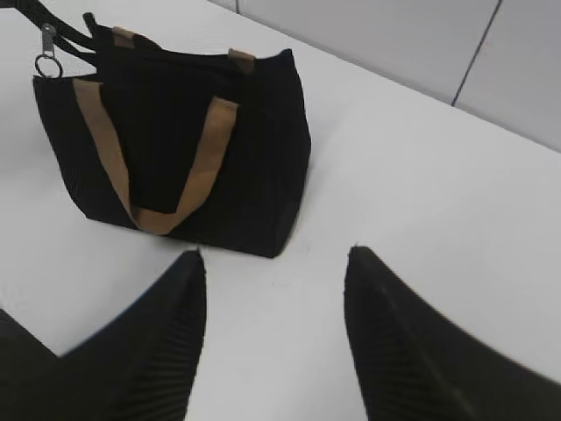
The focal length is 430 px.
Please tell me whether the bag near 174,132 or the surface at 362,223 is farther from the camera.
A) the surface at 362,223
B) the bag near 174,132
A
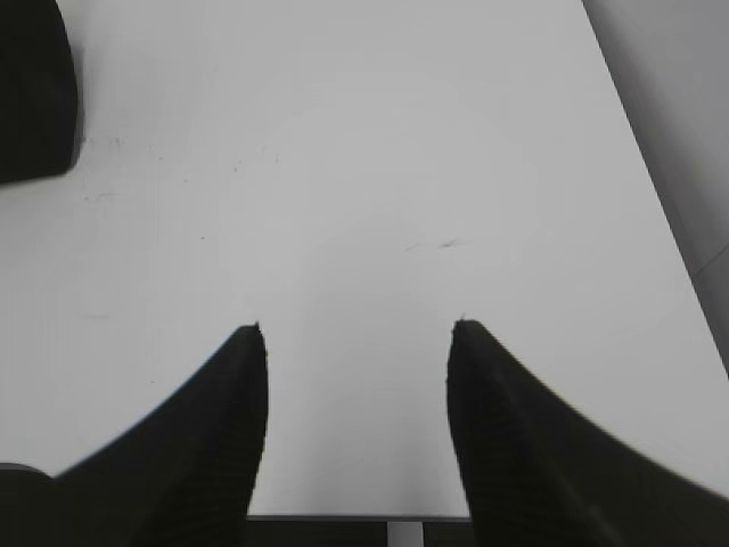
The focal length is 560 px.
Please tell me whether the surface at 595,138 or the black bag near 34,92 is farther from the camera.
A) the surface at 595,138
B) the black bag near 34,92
A
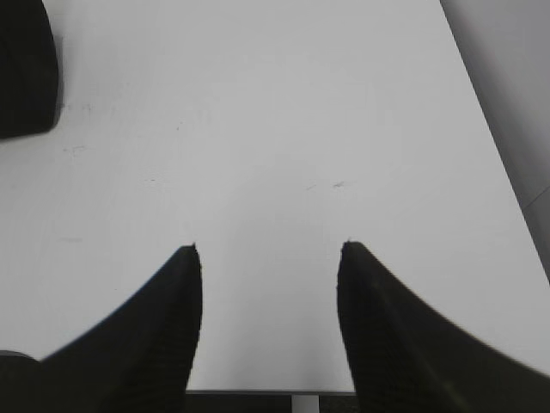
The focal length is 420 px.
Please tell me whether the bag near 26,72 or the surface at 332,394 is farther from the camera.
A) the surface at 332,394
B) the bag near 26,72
B
